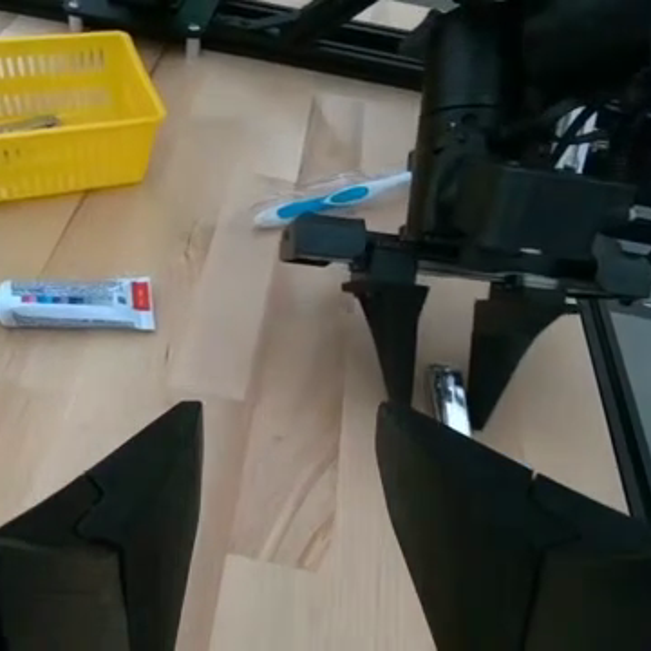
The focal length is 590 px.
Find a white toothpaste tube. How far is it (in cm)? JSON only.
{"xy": [28, 304], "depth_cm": 30.5}
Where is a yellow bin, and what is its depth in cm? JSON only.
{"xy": [28, 114], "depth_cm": 42.8}
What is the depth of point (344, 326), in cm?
34.5
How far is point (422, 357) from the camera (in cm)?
33.7
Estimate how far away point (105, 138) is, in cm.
36.1
